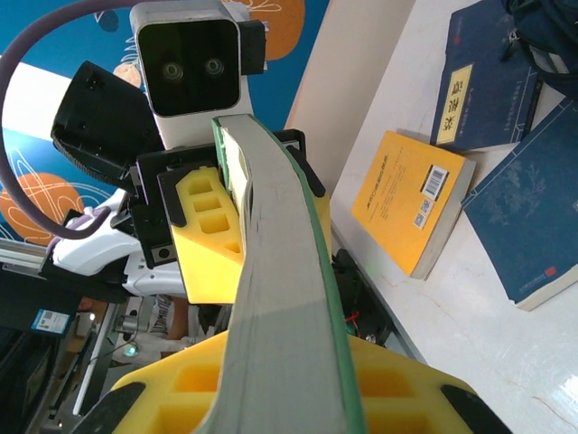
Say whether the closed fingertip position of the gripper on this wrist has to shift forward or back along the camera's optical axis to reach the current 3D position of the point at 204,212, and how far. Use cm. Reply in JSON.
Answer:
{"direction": "forward", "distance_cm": 4.4}

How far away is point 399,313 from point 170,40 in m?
0.385

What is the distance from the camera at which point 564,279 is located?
252 millimetres

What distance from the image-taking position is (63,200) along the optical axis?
2.328 ft

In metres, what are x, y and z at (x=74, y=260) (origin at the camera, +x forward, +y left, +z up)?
(0.419, 0.252, -0.054)

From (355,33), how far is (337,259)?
43.1cm

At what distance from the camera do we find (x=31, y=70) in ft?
2.022

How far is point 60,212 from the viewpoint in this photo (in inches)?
28.28

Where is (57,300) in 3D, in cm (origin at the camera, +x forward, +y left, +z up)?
(82.9, 54.1, -20.1)

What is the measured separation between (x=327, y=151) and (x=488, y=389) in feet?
1.808

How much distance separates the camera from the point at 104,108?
216mm

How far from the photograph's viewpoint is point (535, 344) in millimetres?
264

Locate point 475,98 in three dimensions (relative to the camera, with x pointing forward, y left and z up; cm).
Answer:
(38.5, -20.8, 12.9)

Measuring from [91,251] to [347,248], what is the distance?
1.253 feet

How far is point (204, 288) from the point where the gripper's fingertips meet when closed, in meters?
0.053

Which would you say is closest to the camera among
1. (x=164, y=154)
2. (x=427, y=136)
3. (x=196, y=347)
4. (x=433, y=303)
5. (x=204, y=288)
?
(x=196, y=347)

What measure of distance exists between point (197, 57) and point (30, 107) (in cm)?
65.7

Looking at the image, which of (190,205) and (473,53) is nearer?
(190,205)

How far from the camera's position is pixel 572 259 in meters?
0.246

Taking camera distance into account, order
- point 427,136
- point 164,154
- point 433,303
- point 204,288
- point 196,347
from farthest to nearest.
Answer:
point 427,136 → point 433,303 → point 164,154 → point 204,288 → point 196,347

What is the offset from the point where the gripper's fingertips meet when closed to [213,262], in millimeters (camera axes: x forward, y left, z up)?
(33, 28, 17)

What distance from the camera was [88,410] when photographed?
31.77 inches

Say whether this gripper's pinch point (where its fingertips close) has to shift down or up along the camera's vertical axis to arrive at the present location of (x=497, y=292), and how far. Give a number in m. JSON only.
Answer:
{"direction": "down", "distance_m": 0.033}

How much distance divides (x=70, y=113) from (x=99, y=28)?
0.516 meters

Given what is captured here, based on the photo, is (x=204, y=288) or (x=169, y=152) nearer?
(x=204, y=288)

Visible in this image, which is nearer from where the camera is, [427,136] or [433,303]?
[433,303]

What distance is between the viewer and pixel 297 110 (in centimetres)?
71.5
